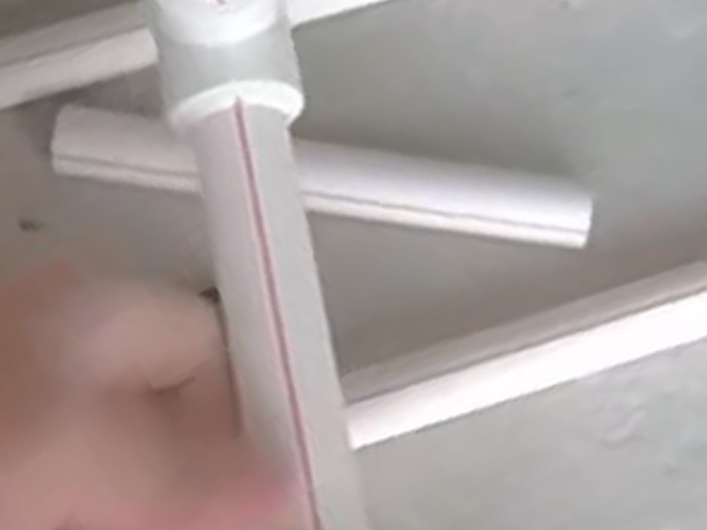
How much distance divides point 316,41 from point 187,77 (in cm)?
19.3

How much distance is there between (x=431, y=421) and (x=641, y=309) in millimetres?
85

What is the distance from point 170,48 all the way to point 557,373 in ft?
0.686

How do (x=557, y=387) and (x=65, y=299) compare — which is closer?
(x=65, y=299)

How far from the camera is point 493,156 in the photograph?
590mm

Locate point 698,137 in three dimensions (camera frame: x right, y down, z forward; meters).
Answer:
(0.129, -0.048, 0.588)

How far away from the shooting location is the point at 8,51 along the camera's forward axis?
576 millimetres

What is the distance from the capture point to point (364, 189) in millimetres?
566

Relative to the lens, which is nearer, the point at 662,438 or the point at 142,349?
the point at 142,349

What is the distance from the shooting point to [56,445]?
331 millimetres

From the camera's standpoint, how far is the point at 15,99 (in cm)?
58.2

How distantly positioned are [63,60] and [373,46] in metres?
0.117

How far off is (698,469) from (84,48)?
27.0cm

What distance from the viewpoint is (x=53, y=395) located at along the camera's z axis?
0.332m

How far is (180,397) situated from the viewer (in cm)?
39.5

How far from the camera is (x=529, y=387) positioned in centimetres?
54.9

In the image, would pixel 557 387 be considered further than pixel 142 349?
Yes

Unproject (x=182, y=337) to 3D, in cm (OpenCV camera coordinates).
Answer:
(-4.1, 1.7, 38.1)

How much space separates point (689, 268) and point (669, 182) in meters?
0.036

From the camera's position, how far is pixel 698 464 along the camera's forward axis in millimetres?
566

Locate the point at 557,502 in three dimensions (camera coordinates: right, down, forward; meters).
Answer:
(0.072, 0.083, 0.560)
